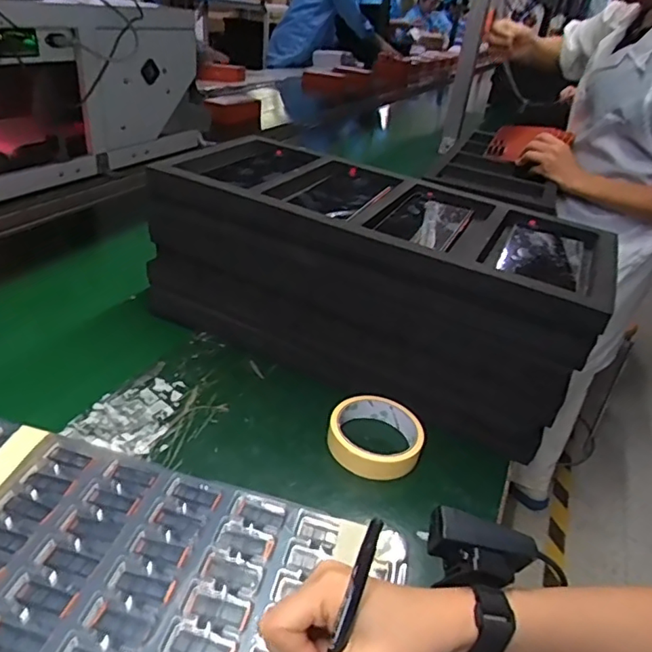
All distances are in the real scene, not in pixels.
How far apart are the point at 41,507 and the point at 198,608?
0.153m

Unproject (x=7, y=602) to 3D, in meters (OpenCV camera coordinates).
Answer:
(-0.210, 0.182, 0.356)

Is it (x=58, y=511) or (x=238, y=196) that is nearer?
(x=58, y=511)

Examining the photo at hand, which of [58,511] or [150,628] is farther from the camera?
[58,511]

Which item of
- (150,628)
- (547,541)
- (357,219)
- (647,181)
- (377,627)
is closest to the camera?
(377,627)

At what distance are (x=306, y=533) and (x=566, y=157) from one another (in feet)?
2.934

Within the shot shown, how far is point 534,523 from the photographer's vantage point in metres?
1.443

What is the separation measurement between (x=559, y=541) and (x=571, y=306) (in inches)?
46.92

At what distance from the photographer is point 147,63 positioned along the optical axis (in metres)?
1.218

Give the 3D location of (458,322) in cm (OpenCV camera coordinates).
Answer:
(12.6, -0.3, 51.4)

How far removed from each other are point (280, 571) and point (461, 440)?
23.1cm

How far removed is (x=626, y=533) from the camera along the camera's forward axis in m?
1.430

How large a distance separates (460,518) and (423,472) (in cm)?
13.8

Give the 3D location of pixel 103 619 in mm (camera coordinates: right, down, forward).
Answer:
(-147, 194, 358)

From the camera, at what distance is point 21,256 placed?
46.42 inches

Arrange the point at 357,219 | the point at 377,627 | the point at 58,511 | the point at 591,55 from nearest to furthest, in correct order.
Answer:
1. the point at 377,627
2. the point at 58,511
3. the point at 357,219
4. the point at 591,55

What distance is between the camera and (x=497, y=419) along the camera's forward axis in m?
0.533

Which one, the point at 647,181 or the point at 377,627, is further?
the point at 647,181

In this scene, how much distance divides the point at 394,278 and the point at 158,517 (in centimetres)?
29.6

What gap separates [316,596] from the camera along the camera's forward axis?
313 millimetres

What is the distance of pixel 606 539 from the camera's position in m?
1.415

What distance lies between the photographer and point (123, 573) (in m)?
0.385

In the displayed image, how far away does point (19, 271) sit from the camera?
46.51 inches
